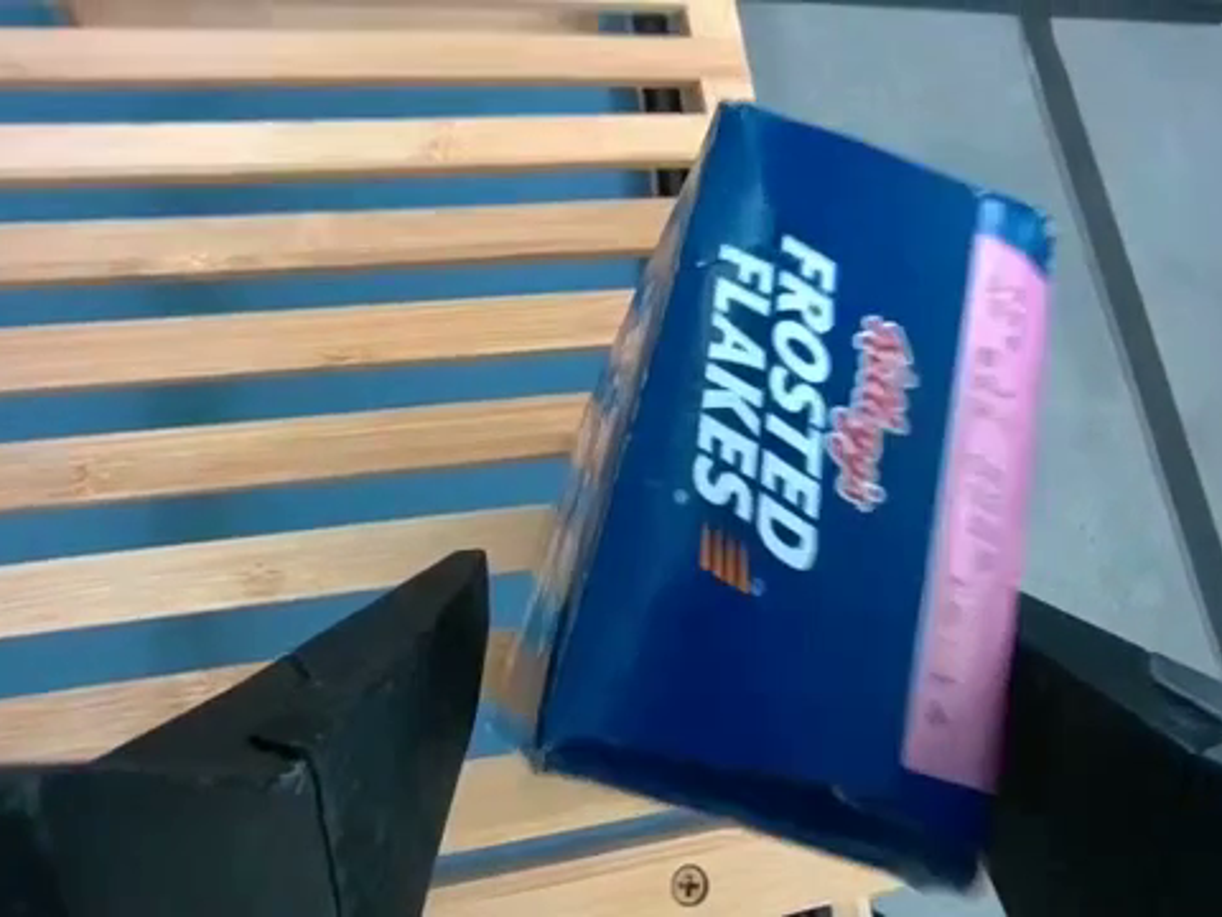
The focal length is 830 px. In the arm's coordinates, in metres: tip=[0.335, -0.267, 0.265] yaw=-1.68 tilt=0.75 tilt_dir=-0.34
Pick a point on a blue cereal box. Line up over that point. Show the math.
Blue cereal box: at (754, 673)
Going straight down, the gripper lands at: (713, 591)
Gap right in the picture ≈ -0.008 m, after correcting for the viewing angle (in raw pixels, the point is right of the landing spot)
Gap up in the picture ≈ -0.014 m
Picture right, in the arm's axes = (cos(yaw), sin(yaw)) = (cos(-1.68), sin(-1.68)) = (-0.109, -0.994)
Picture up, in the arm's axes = (-sin(yaw), cos(yaw)) = (0.994, -0.109)
Move = gap right × picture right + gap up × picture up = -0.008 × (-0.109, -0.994) + (-0.014) × (0.994, -0.109) = (-0.013, 0.009) m
New position = tip + move = (0.335, -0.267) + (-0.013, 0.009) = (0.322, -0.258) m
Length of the move = √((-0.013)² + 0.009²) = 0.016 m
Lined up before moving (within 0.02 m)? 0.016 < 0.02, so yes
